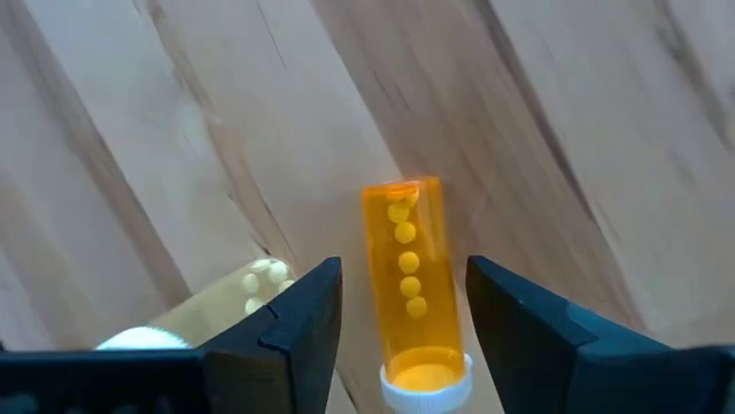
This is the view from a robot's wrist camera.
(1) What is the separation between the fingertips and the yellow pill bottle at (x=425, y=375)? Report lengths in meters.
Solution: 0.035
